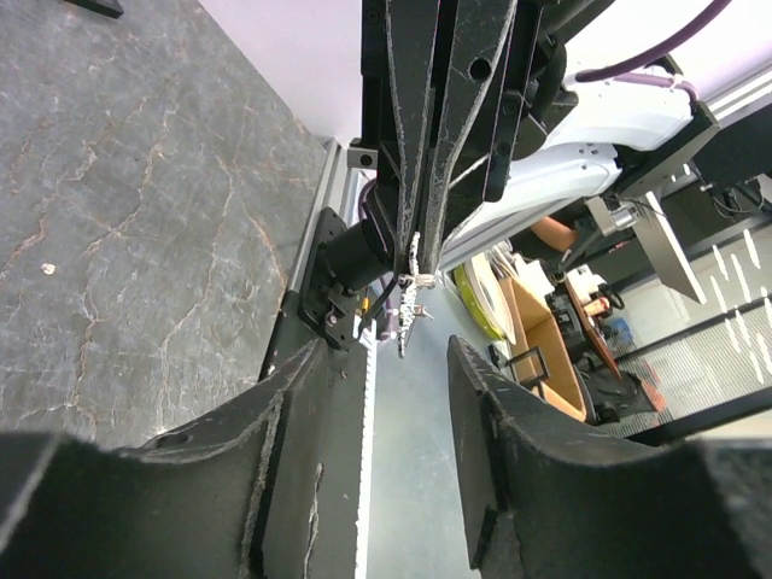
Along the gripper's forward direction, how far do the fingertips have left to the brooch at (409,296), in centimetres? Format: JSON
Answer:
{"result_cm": 1.4}
